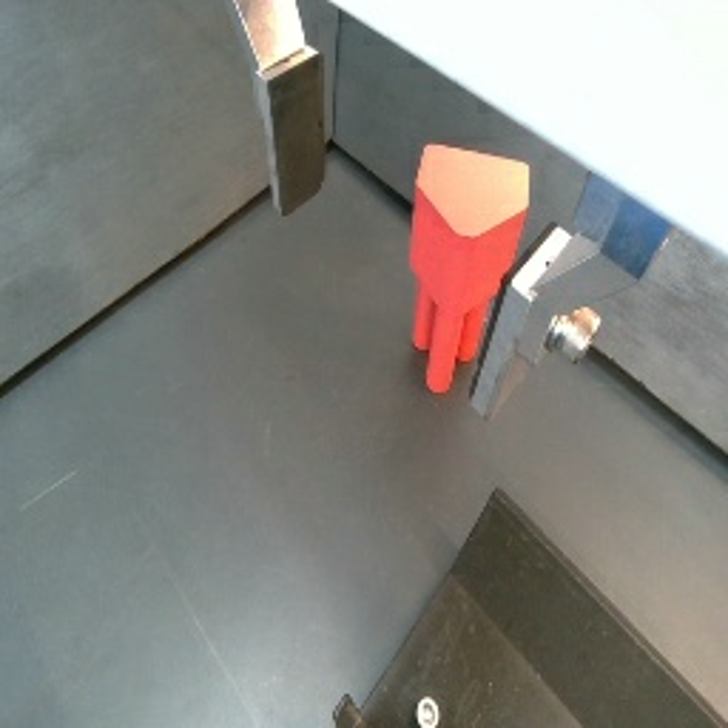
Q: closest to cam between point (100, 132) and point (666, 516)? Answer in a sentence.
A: It looks like point (666, 516) is nearer.
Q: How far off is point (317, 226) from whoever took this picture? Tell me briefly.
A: About 35.0 centimeters.
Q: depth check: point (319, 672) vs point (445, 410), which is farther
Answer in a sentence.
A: Point (445, 410) is further away.
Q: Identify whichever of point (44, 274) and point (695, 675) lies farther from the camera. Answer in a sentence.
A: Point (44, 274) is further away.
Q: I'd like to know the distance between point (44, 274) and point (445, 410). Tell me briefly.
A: Straight line: 26.3 centimeters.
